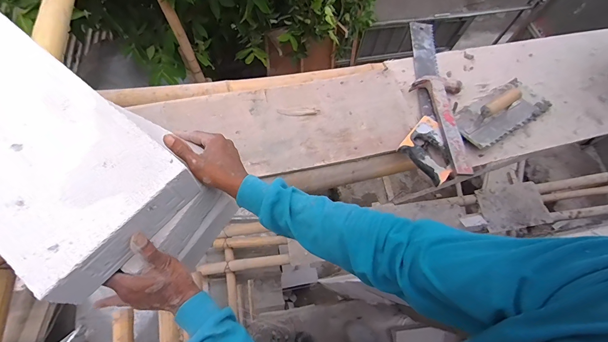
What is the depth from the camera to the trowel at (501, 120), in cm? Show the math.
Opposite edges: (462, 136), (534, 92)
Actual size across the view ≈ 19.3 cm
Size in pixels = √((534 − 462)² + (136 − 92)²) = 84 px
Focal length ≈ 310 px
Distance = focal length × actual size ÷ size in pixels = 310 × 19.3 ÷ 84 = 71.2 cm
